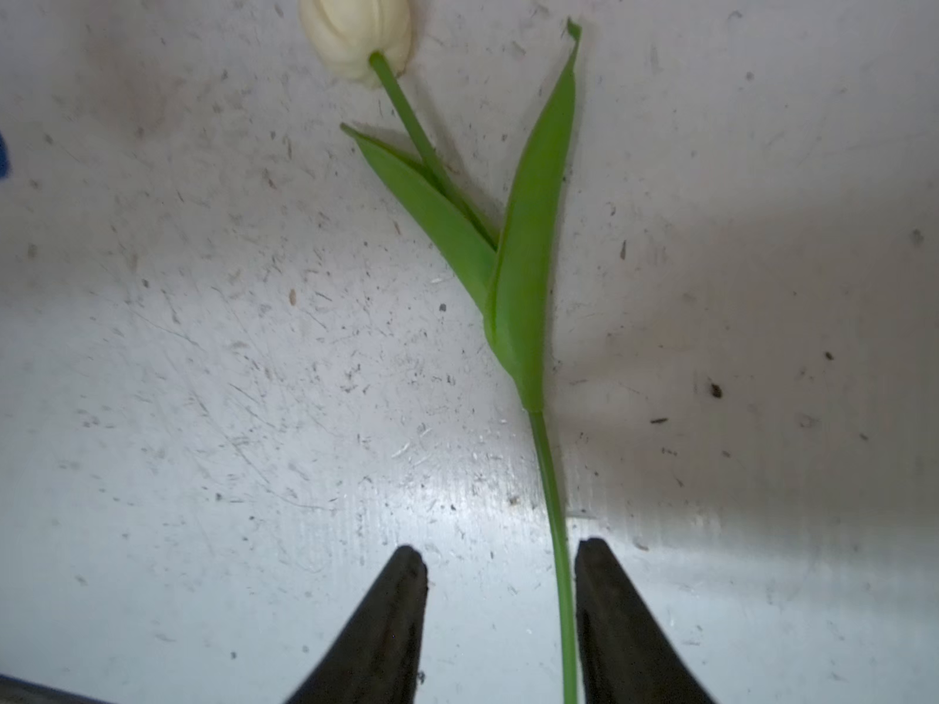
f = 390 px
[request] Would you disagree or agree that, from the camera's view, the cream-headed tulip @ (348, 27) is not on the gripper's left?
[reply] disagree
[request] Would an arrow drawn from the gripper pointing away from the cream-headed tulip @ (348, 27) aim to the right or left?
[reply] right
